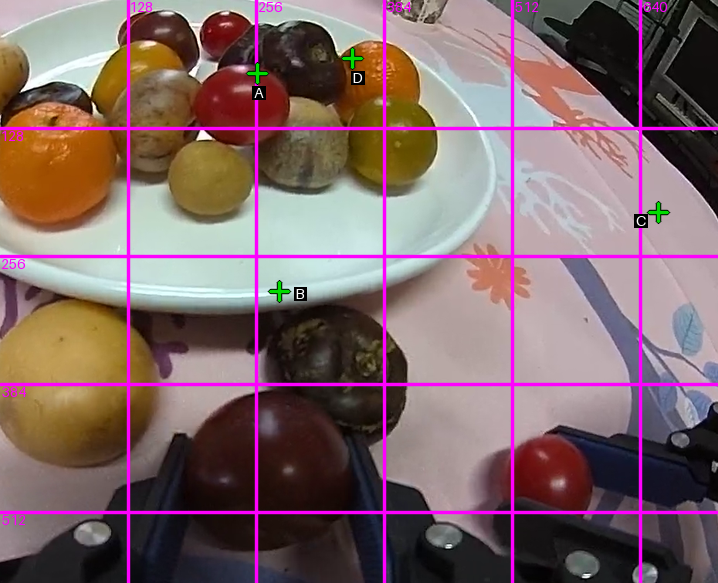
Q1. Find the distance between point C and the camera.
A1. 30.4 centimeters.

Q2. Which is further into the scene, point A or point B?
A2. Point A.

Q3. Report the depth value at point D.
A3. 20.7 centimeters.

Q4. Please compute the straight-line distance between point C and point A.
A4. 30.3 centimeters.

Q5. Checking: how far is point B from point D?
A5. 14.5 centimeters.

